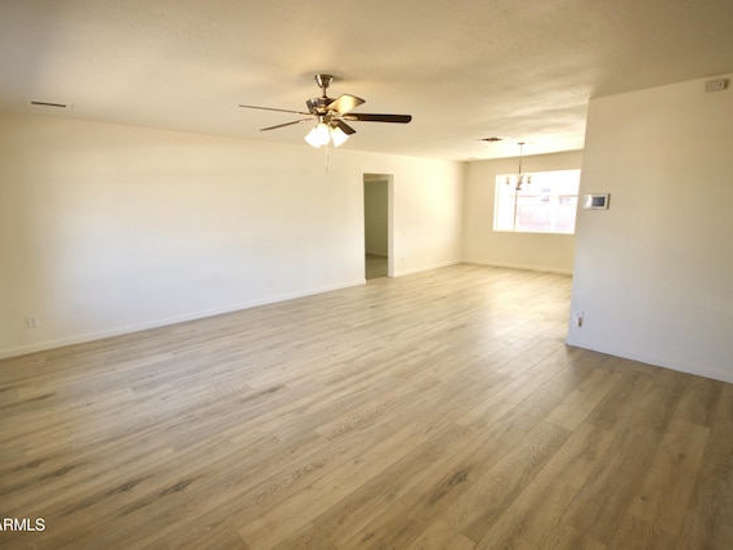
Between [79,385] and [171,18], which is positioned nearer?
[171,18]

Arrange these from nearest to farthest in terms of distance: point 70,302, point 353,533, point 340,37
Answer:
point 353,533
point 340,37
point 70,302

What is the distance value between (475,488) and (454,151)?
5.74 meters

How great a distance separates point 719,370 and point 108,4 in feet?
15.7

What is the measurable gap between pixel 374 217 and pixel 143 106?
7252 millimetres

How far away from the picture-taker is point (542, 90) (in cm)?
306

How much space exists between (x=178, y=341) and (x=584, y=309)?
4314 mm

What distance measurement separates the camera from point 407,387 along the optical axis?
299 cm

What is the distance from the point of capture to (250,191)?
511cm

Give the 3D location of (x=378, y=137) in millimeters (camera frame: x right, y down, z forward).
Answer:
(157, -1896, 5008)

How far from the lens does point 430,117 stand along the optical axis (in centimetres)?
389

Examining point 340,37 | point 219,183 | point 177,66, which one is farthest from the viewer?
point 219,183

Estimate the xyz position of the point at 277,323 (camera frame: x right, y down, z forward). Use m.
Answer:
(-1.12, 0.62, 4.59)

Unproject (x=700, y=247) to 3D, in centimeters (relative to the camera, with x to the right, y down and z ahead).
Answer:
(273, -22, 300)

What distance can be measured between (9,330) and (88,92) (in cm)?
253

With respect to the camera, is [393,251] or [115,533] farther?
[393,251]

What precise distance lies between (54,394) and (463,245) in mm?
7825

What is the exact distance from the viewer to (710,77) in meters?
2.77

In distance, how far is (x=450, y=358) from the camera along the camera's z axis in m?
3.51

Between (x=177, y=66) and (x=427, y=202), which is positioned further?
(x=427, y=202)

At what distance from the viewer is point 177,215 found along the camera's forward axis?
451cm

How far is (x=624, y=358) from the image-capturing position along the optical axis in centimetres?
349

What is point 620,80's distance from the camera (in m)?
2.84
